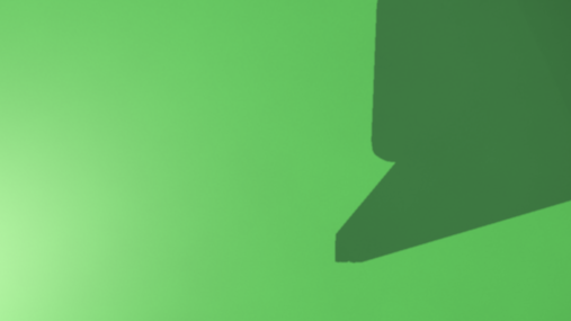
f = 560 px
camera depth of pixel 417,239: 6.3 inches
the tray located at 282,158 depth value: 6.1 inches
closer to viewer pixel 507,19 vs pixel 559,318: Pixel 507,19
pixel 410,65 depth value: 5.8 inches
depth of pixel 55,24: 5.8 inches
